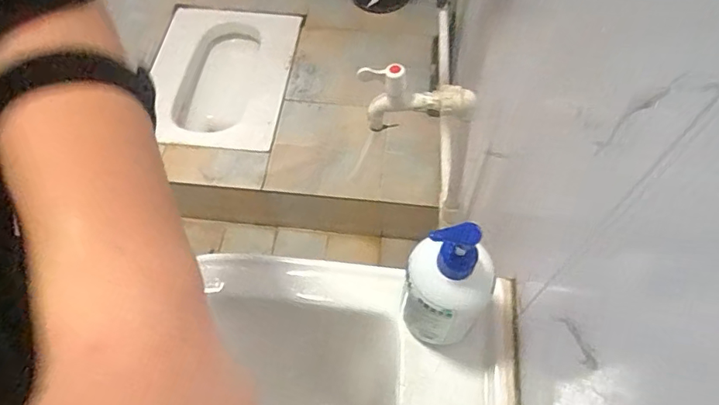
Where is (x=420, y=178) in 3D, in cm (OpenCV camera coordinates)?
(15.5, -6.0, 129.1)

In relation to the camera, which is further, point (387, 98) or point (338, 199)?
point (338, 199)

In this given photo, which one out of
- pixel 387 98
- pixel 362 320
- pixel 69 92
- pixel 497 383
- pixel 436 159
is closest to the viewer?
pixel 69 92

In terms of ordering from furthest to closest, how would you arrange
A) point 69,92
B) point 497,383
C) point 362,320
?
point 362,320
point 497,383
point 69,92

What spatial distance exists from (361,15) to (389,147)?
1.830 feet

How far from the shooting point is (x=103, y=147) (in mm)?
212

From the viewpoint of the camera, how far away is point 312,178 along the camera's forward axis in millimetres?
1331

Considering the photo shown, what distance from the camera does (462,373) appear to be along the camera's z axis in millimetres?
493

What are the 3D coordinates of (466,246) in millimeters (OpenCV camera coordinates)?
(81, 33, 387)

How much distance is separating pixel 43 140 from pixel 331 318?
395mm

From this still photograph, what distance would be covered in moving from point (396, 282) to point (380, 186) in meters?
0.765

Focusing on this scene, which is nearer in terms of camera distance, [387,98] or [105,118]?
[105,118]

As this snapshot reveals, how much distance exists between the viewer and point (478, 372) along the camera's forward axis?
0.494 meters

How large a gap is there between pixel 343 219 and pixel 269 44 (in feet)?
2.074

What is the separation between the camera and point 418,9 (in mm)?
1523

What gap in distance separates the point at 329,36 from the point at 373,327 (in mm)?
1294

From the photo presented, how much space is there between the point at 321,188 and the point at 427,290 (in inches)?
35.82

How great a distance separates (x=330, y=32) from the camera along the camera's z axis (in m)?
1.642

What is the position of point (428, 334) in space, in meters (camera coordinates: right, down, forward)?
(0.065, 0.123, 0.474)

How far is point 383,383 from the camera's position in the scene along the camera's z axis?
0.547 metres

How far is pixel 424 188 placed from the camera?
4.202ft

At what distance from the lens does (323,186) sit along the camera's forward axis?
1.317 meters

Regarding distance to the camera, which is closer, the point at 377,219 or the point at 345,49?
the point at 377,219
